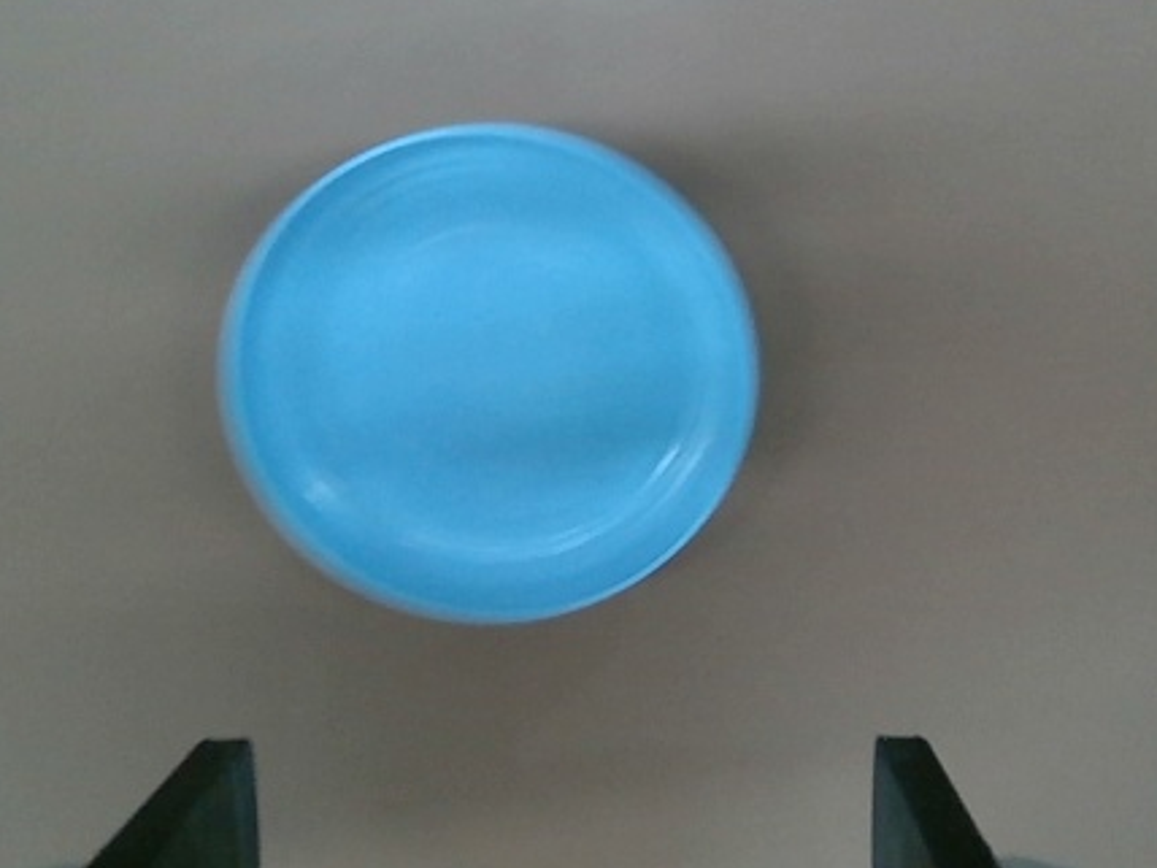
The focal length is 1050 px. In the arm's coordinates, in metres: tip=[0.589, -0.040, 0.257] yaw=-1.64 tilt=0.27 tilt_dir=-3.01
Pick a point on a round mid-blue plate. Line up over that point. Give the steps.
Round mid-blue plate: at (490, 371)
Where the gripper would land: (567, 297)
Error right in the image ~ -0.032 m
Error up in the image ~ -0.028 m
Image right, in the arm's axes = (cos(yaw), sin(yaw)) = (cos(-1.64), sin(-1.64)) = (-0.069, -0.998)
Image up, in the arm's axes = (-sin(yaw), cos(yaw)) = (0.998, -0.069)
Move = error right * image right + error up * image up = -0.032 * (-0.069, -0.998) + (-0.028) * (0.998, -0.069) = (-0.026, 0.034) m
Target = tip + move = (0.589, -0.040) + (-0.026, 0.034) = (0.563, -0.006) m
Length of the move = sqrt((-0.026)**2 + 0.034**2) = 0.043 m
Already lined up (within 0.02 m)? 0.043 >= 0.02, so no
